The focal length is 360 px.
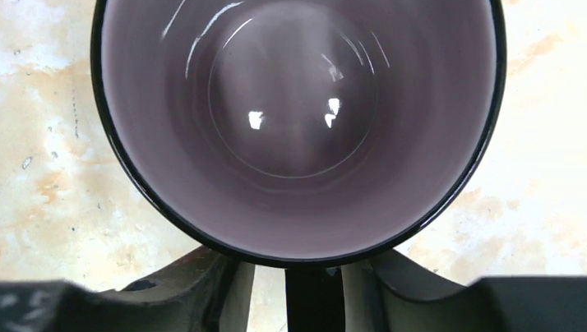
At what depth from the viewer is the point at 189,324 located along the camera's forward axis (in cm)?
6.1

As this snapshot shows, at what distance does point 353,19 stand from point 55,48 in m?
0.132

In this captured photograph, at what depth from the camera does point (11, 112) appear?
16.4 cm

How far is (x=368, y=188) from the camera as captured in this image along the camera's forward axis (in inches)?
4.33

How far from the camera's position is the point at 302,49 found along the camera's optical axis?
0.458 ft

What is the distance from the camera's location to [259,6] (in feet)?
0.445

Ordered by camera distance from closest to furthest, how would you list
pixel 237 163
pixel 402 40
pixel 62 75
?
1. pixel 402 40
2. pixel 237 163
3. pixel 62 75

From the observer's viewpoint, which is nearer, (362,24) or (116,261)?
(362,24)

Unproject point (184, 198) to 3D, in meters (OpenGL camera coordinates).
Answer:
(-0.027, -0.008, -0.091)

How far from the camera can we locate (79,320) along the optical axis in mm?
37

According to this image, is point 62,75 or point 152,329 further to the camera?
point 62,75

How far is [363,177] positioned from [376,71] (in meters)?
0.042

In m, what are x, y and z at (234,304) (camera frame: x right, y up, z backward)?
(-0.016, -0.039, -0.100)

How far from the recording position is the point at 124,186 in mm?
170

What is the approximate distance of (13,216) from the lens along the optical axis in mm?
170

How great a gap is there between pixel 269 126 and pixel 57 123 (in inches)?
3.97

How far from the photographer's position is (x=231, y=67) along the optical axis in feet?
0.457

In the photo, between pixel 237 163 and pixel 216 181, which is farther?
pixel 237 163

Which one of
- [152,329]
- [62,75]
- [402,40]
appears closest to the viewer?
[152,329]

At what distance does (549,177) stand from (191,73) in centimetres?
18.0

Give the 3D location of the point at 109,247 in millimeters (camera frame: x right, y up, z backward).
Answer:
(-88, -39, -173)

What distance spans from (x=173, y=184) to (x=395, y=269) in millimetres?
59
